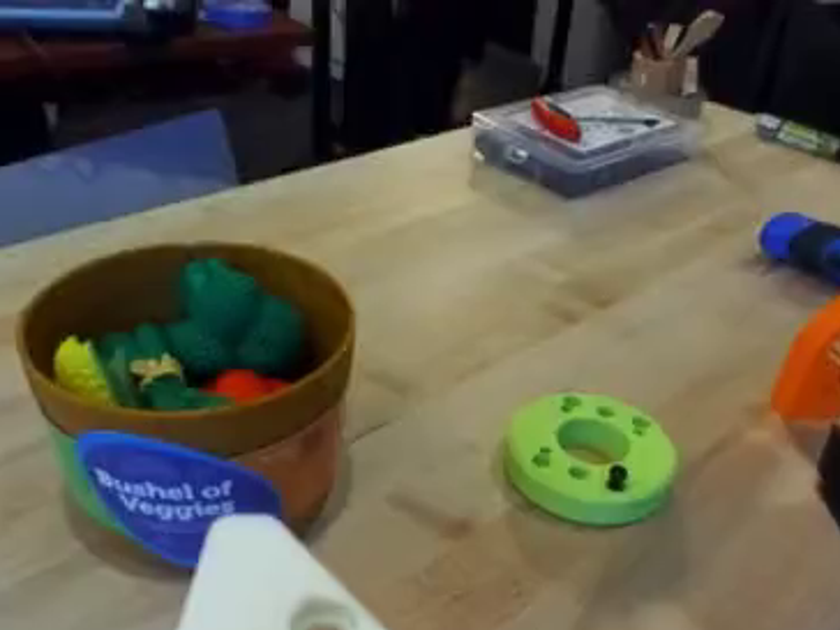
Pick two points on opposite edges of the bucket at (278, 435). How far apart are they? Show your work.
True size ≈ 12.0 cm
Edges: (31, 390), (347, 386)
Size in pixels = sqrt((347 - 31)^2 + (390 - 386)^2) = 316 px
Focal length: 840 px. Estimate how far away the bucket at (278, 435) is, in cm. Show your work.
Distance from the camera = focal length * true size / size in pixels = 840 * 12.0 / 316 = 31.9 cm
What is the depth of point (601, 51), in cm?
281.6
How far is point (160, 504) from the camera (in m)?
0.332
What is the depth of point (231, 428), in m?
0.312
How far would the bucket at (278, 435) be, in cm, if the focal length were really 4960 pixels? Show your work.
Distance from the camera = focal length * true size / size in pixels = 4960 * 12.0 / 316 = 188.4 cm
